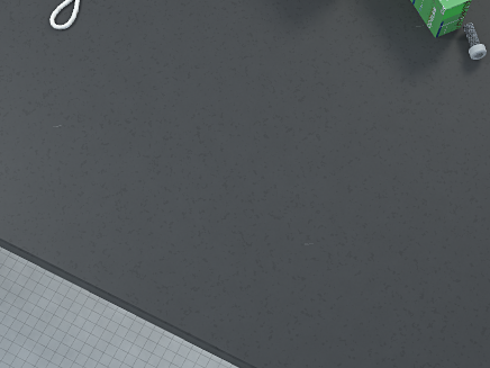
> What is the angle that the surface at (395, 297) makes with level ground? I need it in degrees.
0°
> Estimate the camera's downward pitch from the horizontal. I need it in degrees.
64°
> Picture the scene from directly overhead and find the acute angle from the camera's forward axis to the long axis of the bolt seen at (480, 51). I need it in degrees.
15°
